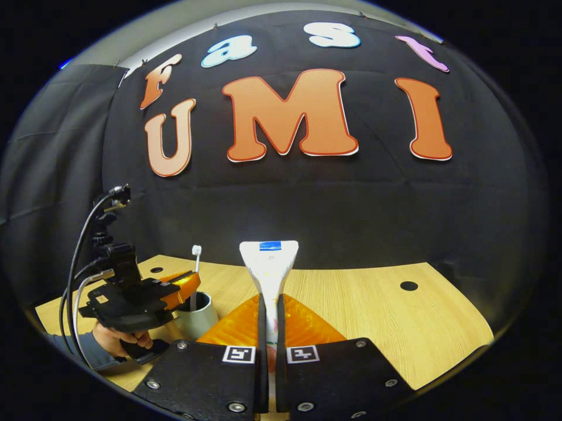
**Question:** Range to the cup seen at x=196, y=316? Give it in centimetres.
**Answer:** Roughly 22.8 cm.

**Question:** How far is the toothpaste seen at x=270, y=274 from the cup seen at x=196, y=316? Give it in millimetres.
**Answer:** It comes to 199 mm.

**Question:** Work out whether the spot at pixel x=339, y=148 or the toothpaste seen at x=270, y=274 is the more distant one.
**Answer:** The spot at pixel x=339, y=148, it's more distant.

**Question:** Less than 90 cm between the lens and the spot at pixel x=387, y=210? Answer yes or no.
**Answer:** Yes

